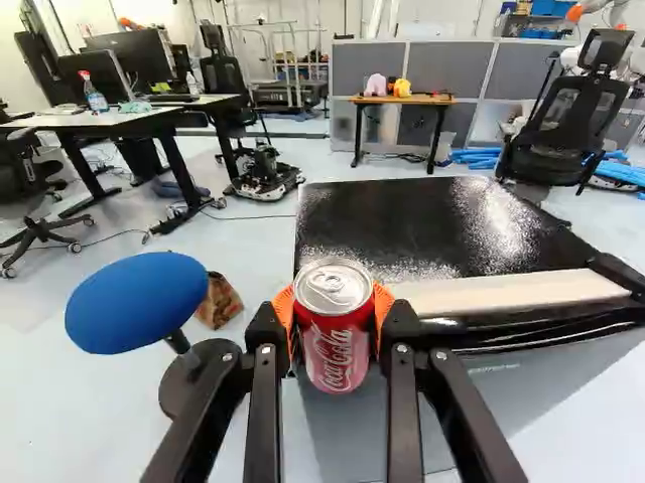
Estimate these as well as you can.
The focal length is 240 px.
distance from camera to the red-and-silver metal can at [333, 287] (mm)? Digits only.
161
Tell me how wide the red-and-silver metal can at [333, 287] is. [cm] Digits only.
4.7
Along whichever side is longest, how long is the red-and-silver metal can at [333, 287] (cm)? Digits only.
10.9
